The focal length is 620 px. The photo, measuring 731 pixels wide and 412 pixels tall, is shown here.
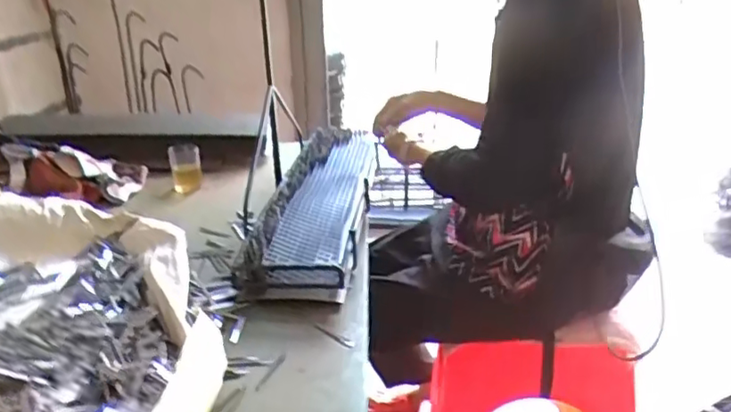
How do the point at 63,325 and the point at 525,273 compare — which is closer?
the point at 63,325

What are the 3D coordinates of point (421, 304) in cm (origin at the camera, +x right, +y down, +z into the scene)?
(9.9, 17.5, 110.1)

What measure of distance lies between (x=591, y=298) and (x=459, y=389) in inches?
10.59

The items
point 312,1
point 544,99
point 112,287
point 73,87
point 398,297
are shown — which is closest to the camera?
point 544,99

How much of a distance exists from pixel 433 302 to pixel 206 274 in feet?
1.32

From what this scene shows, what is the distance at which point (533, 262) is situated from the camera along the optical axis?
912mm

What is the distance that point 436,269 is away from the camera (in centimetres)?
100.8

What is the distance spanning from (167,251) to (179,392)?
304mm

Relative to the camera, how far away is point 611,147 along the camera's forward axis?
92.1 cm

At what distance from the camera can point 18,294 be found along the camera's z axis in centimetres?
87.1

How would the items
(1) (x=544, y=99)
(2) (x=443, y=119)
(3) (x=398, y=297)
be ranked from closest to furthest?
1. (1) (x=544, y=99)
2. (3) (x=398, y=297)
3. (2) (x=443, y=119)

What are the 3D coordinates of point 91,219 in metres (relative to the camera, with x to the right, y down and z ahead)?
(-0.457, 0.023, 1.033)

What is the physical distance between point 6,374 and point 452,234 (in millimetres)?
700

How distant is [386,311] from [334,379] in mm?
472

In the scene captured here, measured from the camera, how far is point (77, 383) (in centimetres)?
64.3

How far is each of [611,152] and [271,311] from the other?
0.56m

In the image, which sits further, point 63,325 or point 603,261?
point 603,261

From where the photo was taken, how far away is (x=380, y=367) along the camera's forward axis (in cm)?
136.8

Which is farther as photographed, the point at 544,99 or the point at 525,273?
the point at 525,273

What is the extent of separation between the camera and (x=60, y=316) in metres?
0.78

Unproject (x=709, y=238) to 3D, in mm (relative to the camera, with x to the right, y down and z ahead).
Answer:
(1337, 127, 2411)

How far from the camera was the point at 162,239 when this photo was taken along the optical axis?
0.95 meters

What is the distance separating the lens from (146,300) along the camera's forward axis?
2.666 ft
